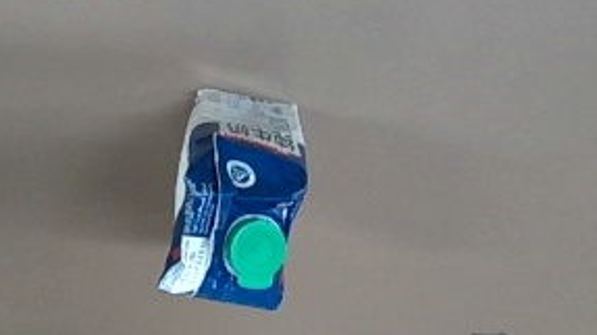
| the green cap width (real) (cm) | 3.1 |
